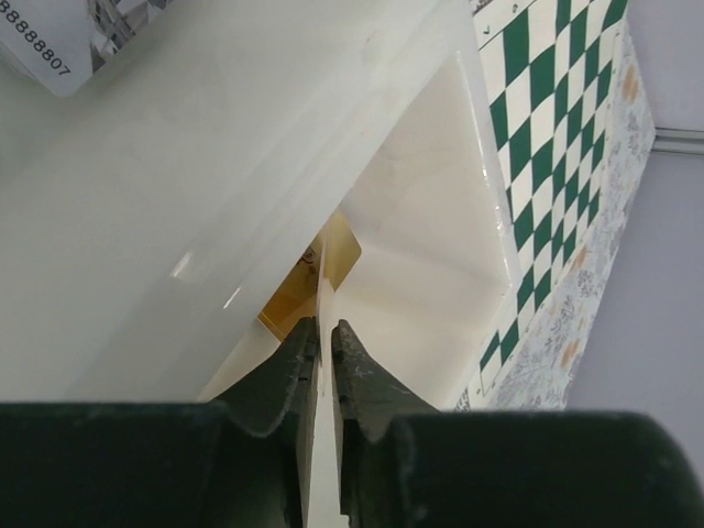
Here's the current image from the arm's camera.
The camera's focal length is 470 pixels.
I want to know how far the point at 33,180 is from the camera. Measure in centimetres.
11.0
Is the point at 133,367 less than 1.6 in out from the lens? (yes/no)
No.
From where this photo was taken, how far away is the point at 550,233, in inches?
18.1
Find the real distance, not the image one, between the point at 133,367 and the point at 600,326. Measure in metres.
0.824
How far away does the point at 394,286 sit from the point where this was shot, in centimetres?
19.8
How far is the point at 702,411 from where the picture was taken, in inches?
27.1
